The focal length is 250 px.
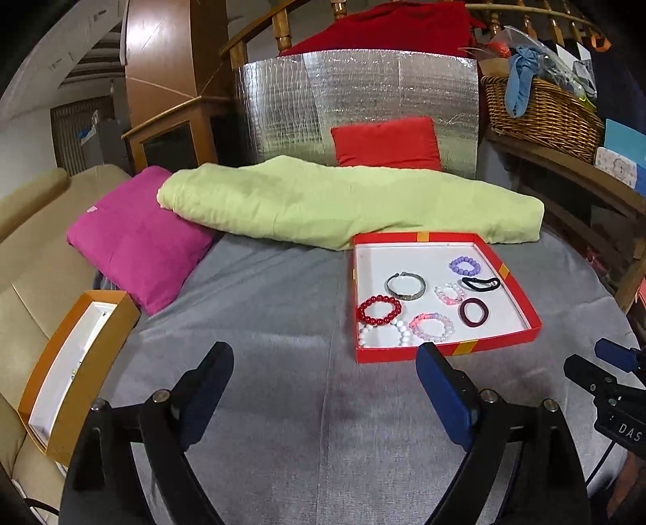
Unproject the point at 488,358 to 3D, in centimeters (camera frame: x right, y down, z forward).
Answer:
(21.2, 10.3, 25.4)

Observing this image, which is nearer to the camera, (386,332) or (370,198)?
(386,332)

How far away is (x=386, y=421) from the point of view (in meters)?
0.219

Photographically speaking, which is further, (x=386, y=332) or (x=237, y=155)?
(x=237, y=155)

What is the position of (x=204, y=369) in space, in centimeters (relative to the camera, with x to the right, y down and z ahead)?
(-4.7, 3.7, 8.6)

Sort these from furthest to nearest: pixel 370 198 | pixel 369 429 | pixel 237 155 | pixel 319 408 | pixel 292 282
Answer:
pixel 237 155 → pixel 370 198 → pixel 292 282 → pixel 319 408 → pixel 369 429

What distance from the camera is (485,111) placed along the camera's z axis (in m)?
0.675

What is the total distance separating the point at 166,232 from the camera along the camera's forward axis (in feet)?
1.490

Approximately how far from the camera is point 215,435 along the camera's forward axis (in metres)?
0.218

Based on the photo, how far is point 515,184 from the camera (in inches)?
33.61

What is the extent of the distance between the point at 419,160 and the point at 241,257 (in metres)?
0.730

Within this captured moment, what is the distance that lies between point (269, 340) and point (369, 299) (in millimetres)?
154

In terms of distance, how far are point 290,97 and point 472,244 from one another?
87.8 cm

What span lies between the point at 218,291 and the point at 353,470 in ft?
1.180

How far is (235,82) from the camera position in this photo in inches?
30.28

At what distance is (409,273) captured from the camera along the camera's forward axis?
406mm

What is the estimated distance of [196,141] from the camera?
2.436ft

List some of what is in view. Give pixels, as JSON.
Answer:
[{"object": "orange box", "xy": [85, 364]}]
